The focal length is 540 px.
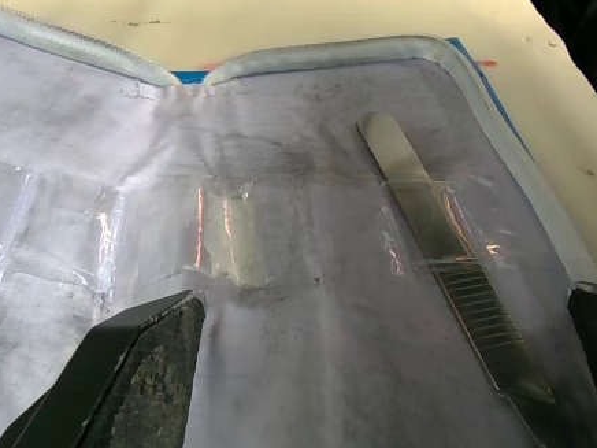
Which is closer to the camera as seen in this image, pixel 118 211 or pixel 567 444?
pixel 567 444

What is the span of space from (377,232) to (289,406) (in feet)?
0.144

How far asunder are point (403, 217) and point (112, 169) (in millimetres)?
67

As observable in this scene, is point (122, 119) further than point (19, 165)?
Yes

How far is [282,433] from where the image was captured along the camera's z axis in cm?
8.7

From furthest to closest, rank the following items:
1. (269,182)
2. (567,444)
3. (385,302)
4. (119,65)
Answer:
(119,65), (269,182), (385,302), (567,444)

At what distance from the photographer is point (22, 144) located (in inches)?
5.08

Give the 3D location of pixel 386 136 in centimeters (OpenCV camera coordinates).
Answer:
(2.3, -2.3, 14.0)

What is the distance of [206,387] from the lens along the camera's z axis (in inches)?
3.62

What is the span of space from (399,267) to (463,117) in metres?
0.059

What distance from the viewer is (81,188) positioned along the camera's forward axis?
0.121 m

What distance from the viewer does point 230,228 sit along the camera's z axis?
0.118 meters

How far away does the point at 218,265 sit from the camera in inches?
4.36

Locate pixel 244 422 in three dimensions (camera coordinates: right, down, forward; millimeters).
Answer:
(-9, 32, 88)

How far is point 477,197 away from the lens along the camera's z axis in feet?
0.406

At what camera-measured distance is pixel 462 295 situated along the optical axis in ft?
0.342

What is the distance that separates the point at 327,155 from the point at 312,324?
5.0cm

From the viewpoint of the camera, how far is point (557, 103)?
16.0 cm

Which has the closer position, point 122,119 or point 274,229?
point 274,229

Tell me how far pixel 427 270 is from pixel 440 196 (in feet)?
0.075

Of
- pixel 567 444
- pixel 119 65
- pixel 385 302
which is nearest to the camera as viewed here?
pixel 567 444

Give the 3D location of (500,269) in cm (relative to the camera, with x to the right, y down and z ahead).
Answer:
(4.1, 0.9, 10.8)

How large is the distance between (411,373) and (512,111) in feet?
0.319
